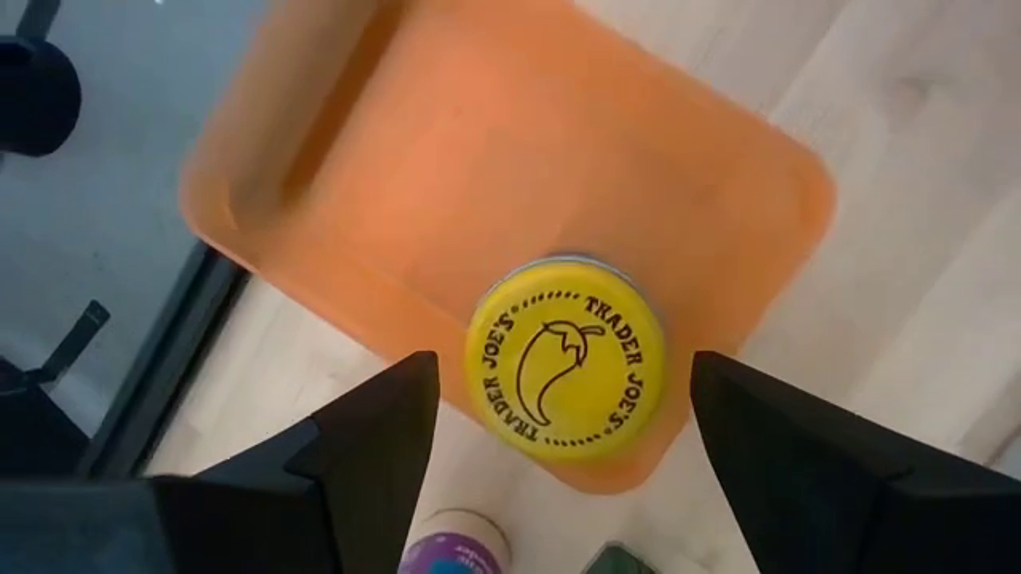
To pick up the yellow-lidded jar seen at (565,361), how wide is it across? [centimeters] 4.5 centimeters
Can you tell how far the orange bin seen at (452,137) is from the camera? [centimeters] 22.5 centimeters
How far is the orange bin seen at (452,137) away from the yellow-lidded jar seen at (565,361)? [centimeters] 14.1 centimeters
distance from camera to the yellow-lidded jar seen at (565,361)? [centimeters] 11.8 centimeters
